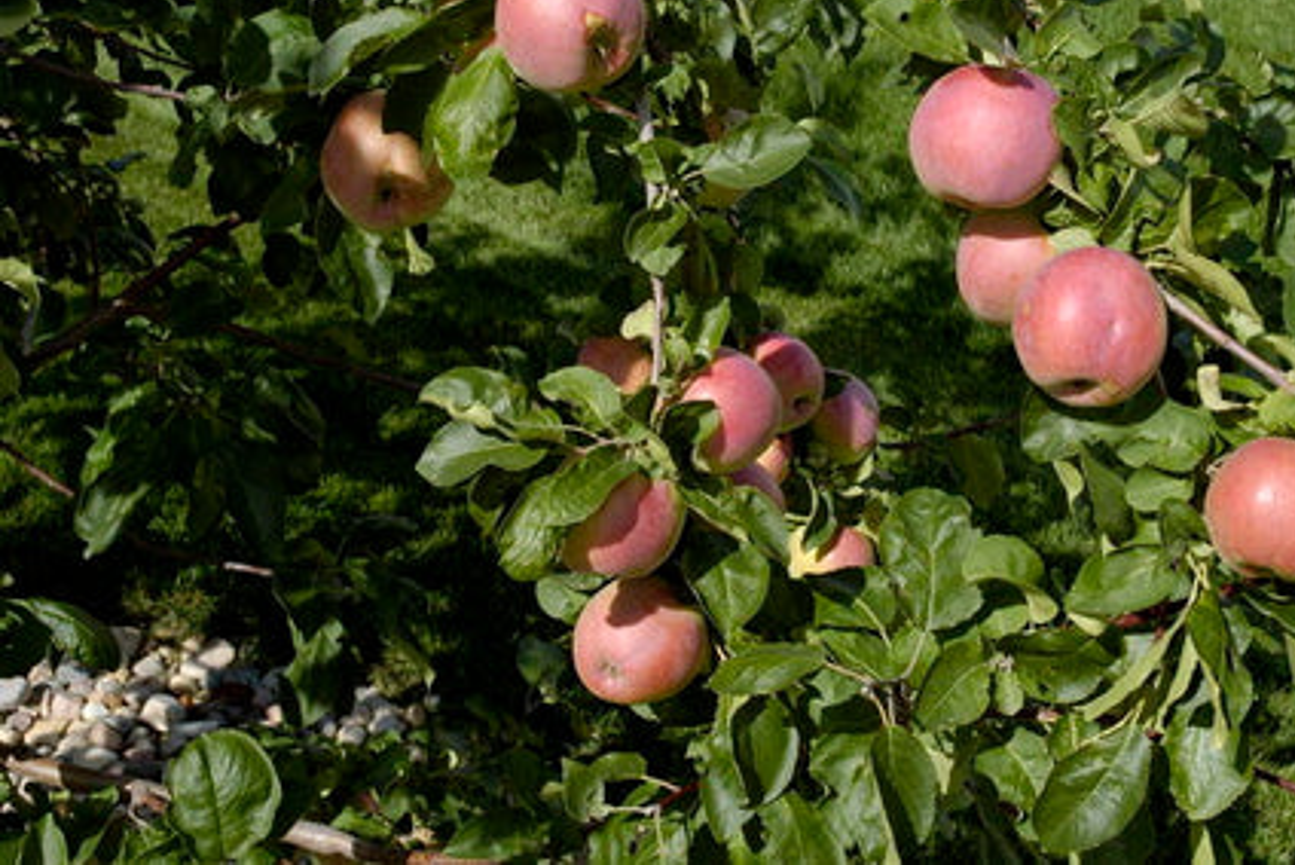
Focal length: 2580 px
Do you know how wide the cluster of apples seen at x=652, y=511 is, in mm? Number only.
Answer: 176
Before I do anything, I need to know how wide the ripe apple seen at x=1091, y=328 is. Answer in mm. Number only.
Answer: 73
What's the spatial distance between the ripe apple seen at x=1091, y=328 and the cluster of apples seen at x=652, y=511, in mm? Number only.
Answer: 221
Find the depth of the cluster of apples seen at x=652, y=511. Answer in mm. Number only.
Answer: 1195
